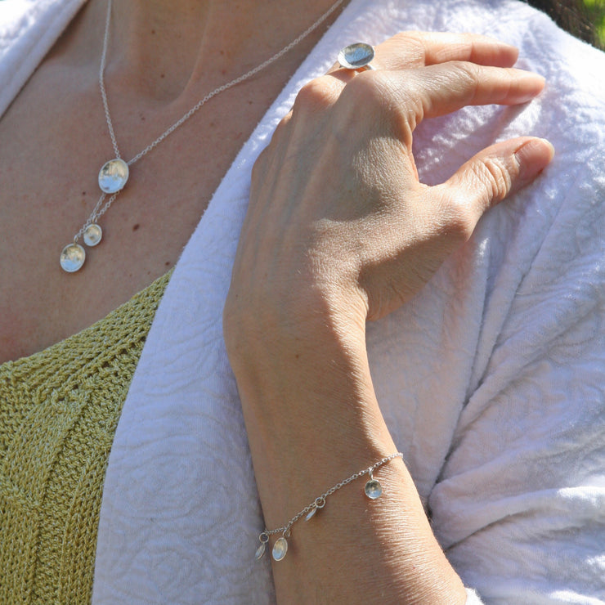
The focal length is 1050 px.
the silver bracelet observed depth (mm) ... 354
object length the silver bracelet (mm) ... 60
